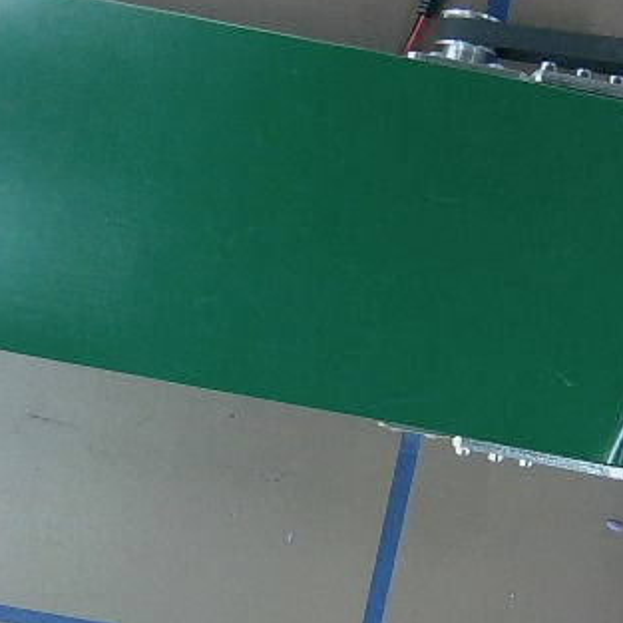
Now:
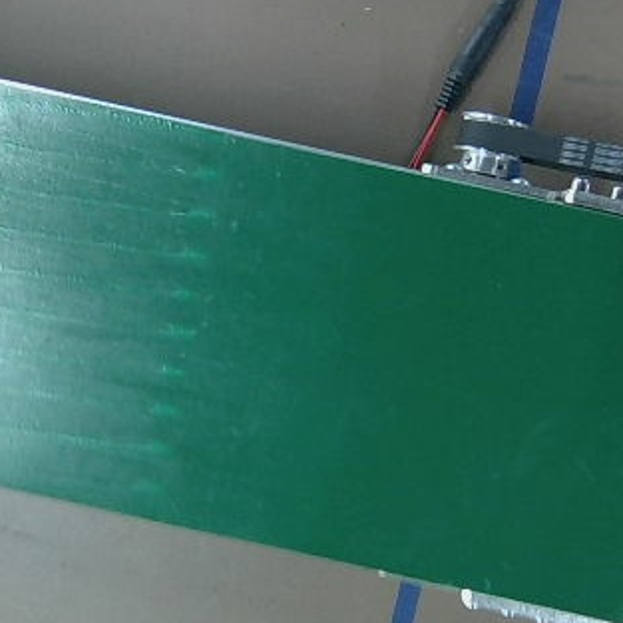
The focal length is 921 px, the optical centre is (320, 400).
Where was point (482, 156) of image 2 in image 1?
[461, 48]
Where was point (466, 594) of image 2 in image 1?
[457, 440]
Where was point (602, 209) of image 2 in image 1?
[567, 86]
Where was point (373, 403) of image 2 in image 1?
[369, 267]
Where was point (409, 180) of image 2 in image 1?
[393, 62]
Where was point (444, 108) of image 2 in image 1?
[425, 14]
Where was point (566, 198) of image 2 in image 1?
[535, 77]
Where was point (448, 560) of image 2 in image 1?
[438, 407]
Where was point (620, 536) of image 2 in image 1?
[591, 382]
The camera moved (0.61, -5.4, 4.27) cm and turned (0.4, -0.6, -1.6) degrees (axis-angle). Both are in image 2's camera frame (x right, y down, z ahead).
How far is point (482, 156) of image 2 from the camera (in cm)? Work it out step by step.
Match in image 1: (461, 48)
Lens distortion: small
Corrected for the turn = (461, 48) rotated by (-0.4, 0.6, 1.6) degrees = (480, 59)
Parallax in y = 59 - 156 = -97 px
Pixels from centre = 59 - 400 = -341 px
Depth = (focal length * move down - pixels from centre * move ahead) / parallax = (921 * (-5.4) - (-341) * 4.27) / (-97) = (-4973.4 - (-1456.07)) / (-97) = -3517.33 / (-97) = 36.3 cm
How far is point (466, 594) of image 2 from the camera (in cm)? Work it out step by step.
Match in image 1: (457, 440)
Lens distortion: small
Corrected for the turn = (457, 440) rotated by (-0.4, 0.6, 1.6) degrees = (466, 450)
Parallax in y = 450 - 594 = -144 px
Pixels from centre = 450 - 400 = 50 px
Depth = (focal length * move down - pixels from centre * move ahead) / parallax = (921 * (-5.4) - 50 * 4.27) / (-144) = (-4973.4 - 213.5) / (-144) = -5186.9 / (-144) = 36.0 cm
